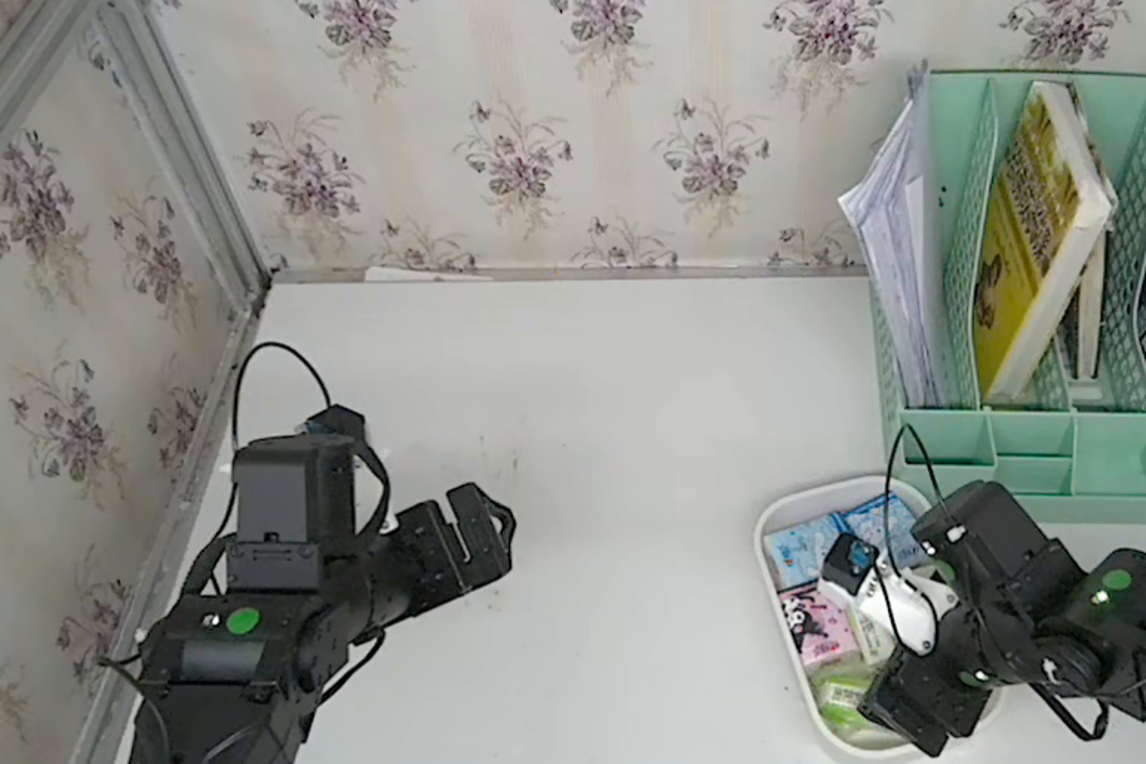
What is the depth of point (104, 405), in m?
0.99
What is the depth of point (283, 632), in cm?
53.1
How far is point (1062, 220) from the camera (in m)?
0.94
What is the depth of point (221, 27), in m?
1.03
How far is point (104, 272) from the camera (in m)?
1.01
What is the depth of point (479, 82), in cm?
108.1
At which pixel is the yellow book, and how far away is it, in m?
(1051, 201), 0.961 m
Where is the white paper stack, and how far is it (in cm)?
(890, 202), 87.9 cm
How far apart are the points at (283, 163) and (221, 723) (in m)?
0.80
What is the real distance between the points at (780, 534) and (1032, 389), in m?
0.34
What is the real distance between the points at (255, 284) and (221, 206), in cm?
11.5
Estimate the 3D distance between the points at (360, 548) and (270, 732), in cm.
16.5
